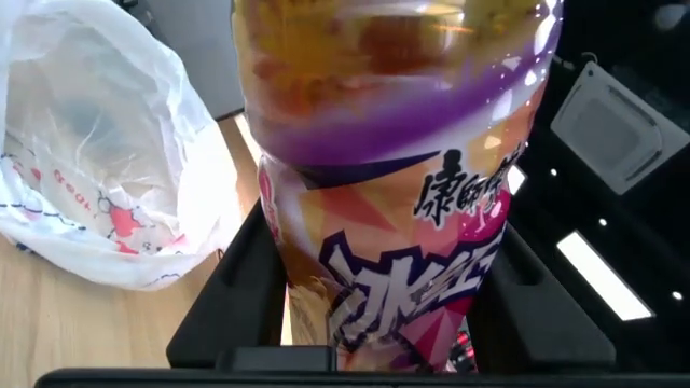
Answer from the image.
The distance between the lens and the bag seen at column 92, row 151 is 43.2 centimetres.
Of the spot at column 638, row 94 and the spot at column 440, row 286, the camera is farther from the spot at column 638, row 94.
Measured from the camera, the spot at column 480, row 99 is 6.0 centimetres away.
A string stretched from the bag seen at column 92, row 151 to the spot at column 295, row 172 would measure 47.3 centimetres.
